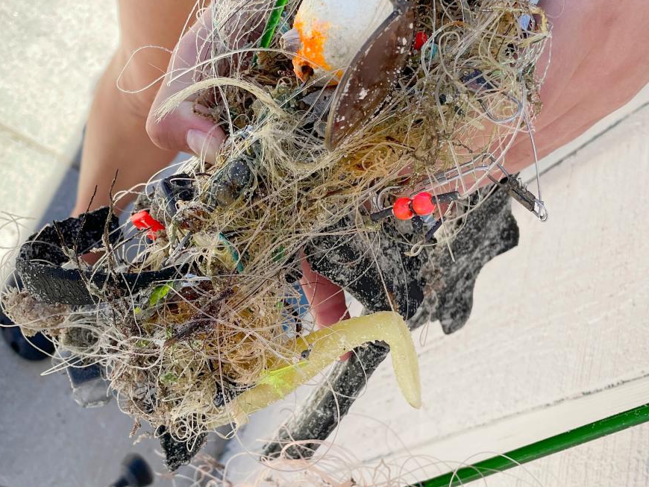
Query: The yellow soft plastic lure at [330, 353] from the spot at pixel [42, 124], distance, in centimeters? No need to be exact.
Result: Roughly 77 centimeters.
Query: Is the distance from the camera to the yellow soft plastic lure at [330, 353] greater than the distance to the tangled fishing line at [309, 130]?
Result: Yes.
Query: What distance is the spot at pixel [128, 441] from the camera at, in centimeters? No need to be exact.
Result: I'd estimate 130 centimeters.
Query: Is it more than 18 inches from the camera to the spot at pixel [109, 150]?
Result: Yes.
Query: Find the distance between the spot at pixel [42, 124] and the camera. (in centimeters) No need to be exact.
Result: Estimated at 131 centimeters.
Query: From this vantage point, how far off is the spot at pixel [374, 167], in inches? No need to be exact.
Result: It's 21 inches away.
